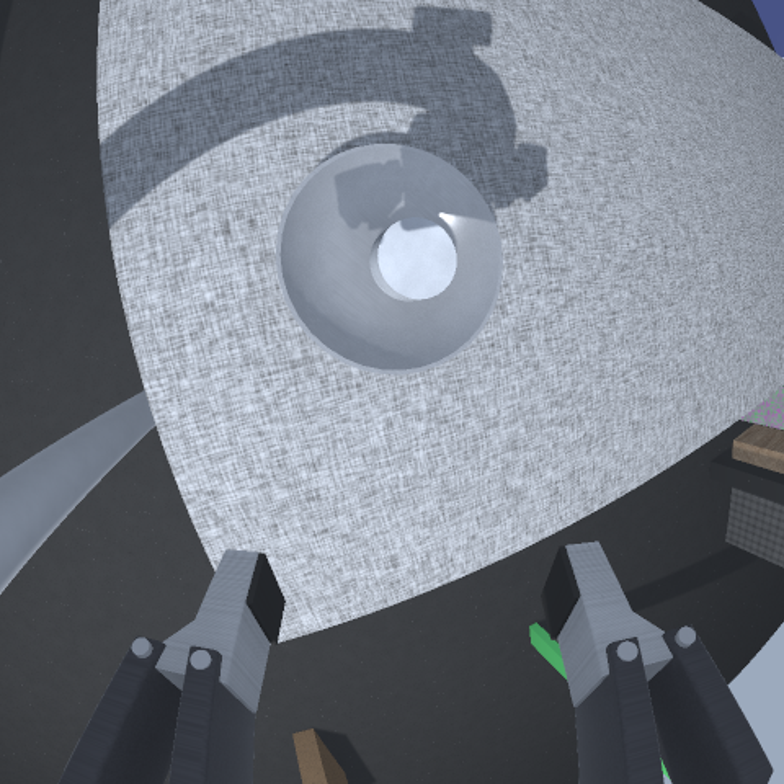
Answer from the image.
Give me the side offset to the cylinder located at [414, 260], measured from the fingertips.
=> right 5 millimetres
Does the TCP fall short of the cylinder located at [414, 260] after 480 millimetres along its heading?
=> no
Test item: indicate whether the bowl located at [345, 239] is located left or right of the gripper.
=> left
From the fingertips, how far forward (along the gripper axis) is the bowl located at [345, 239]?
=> 243 millimetres
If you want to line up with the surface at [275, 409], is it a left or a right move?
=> left
